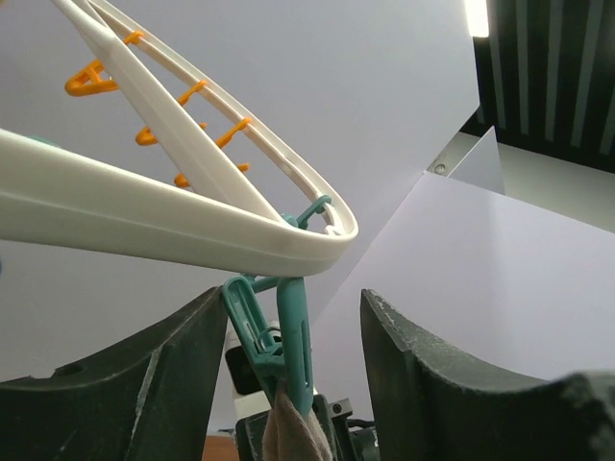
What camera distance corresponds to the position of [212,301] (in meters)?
0.123

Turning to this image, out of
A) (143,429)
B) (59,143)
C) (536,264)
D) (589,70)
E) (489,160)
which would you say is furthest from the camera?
(589,70)

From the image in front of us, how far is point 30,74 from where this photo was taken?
0.431 meters

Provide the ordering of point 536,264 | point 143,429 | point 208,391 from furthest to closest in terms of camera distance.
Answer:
point 536,264
point 208,391
point 143,429

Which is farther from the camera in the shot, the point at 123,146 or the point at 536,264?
the point at 536,264

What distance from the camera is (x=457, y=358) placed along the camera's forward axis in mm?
80

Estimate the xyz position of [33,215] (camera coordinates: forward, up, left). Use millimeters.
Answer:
(63, 3, 48)

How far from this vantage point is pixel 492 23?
7.057 feet

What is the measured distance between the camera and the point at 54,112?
46.2 centimetres

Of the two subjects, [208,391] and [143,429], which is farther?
[208,391]

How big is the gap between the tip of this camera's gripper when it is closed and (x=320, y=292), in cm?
88.2

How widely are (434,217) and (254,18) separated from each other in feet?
2.237

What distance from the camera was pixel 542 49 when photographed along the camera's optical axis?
85.70 inches

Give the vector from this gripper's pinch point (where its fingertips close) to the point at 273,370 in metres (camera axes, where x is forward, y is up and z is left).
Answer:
(0.002, -0.030, 0.008)

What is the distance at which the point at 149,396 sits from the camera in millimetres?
74

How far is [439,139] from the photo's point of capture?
3.624ft

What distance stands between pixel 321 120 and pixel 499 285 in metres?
0.556

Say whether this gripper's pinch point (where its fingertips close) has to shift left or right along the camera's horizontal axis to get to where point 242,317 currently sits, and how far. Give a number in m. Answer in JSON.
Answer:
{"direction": "left", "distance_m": 0.022}

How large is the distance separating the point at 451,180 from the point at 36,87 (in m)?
0.943

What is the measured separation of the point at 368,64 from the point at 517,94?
209.9 centimetres

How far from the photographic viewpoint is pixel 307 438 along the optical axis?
14.5 cm

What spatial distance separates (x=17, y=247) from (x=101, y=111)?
8.40 inches

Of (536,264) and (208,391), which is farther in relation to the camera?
(536,264)

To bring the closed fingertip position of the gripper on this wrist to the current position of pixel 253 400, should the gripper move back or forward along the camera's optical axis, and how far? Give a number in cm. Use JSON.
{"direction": "forward", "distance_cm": 9.5}

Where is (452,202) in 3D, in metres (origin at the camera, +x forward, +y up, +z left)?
(1.019, 0.086, -0.378)

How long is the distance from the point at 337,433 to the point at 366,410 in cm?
71.2

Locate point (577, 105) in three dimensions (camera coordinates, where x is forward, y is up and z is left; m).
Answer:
(2.287, 0.794, -1.627)
